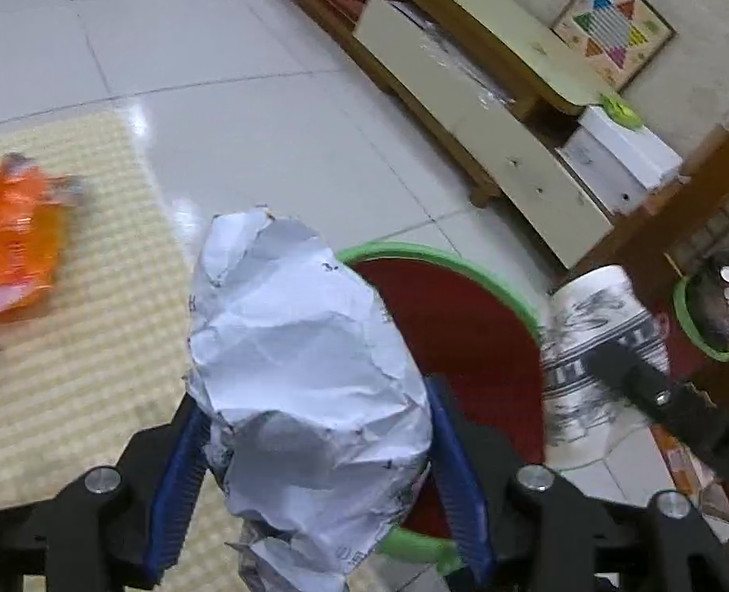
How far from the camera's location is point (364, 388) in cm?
9.3

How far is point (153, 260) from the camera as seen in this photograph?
323 mm

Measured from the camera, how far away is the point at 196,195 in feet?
3.039

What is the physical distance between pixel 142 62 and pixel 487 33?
0.891 metres

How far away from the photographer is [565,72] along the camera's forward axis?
3.469 feet

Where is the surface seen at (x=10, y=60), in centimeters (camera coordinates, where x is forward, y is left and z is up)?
(90.7, 91.6, 60.7)

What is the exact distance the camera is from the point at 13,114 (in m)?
0.836

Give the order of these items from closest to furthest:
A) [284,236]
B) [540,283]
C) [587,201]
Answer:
[284,236], [587,201], [540,283]

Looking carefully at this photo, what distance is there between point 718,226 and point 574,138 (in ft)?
1.636

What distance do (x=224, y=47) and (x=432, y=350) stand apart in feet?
3.901

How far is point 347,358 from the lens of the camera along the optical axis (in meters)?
0.093

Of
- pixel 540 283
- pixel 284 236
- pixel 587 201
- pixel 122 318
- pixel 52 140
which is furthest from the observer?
pixel 540 283

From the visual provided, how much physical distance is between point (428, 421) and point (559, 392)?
0.424ft

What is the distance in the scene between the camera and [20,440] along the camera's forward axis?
224mm

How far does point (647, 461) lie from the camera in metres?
1.029

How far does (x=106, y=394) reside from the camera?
263mm

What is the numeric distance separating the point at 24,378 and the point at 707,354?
1.286 metres

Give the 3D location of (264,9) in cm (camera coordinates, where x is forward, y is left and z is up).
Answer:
(144.2, 33.0, 98.8)

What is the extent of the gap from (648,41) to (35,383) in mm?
1477

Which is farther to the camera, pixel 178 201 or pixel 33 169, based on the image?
pixel 178 201

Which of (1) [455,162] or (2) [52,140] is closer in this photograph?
(2) [52,140]

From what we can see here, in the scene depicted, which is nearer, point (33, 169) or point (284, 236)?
point (284, 236)

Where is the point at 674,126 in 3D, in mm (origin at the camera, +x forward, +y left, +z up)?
(1107, -889, 452)
